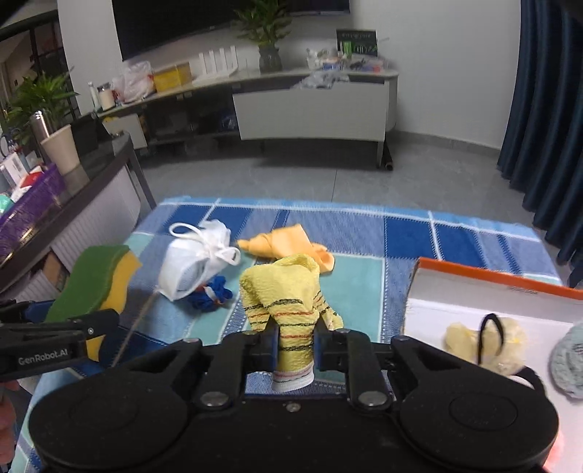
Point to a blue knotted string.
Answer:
(211,291)

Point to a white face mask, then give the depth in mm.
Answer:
(197, 258), 218 mm

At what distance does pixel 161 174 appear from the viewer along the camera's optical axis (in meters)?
1.297

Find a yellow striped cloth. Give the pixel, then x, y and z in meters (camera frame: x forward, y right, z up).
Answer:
(284, 291), at (0.120, -0.004, -0.016)

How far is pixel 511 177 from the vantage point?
1008 millimetres

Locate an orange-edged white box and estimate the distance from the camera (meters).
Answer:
(492, 287), 0.179 meters

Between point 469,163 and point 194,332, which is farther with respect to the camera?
point 469,163

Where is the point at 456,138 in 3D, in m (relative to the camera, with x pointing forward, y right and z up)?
(1.209, 0.899, 0.647)

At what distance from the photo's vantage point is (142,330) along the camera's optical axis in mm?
220

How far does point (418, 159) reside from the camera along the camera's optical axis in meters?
1.174

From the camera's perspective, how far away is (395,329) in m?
0.203

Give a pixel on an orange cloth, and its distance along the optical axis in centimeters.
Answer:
(288, 244), 24.6 centimeters

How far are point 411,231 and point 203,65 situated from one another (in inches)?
57.32

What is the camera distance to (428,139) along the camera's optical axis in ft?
4.158

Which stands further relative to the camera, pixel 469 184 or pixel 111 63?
pixel 111 63

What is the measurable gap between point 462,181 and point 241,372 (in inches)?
50.95

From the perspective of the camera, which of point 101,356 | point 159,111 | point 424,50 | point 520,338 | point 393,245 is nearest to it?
point 520,338

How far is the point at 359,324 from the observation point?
0.691 feet

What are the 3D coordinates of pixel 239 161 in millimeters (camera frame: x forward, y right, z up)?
(1268, -271, 463)

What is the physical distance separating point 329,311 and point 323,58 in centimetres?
115.2

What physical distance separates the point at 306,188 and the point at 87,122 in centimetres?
80.7

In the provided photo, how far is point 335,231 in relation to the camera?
292 millimetres
